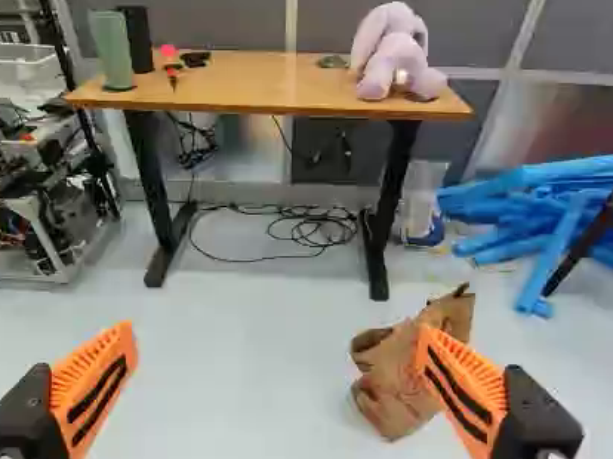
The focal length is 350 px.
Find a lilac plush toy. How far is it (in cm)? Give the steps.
Pixel: (391, 45)
Opposite edges: (351, 51), (427, 51)
Apparent span = 427 - 351 = 76 px
Actual span: about 21.1 cm
Depth = focal length * actual span / apparent span = 350 * 21.1 / 76 = 97.2 cm
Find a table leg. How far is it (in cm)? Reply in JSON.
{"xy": [375, 224], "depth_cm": 137.9}
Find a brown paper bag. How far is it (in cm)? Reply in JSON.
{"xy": [391, 401], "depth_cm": 89.4}
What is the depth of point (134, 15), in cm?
99.0
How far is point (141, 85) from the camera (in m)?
1.011
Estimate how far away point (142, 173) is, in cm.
123.7
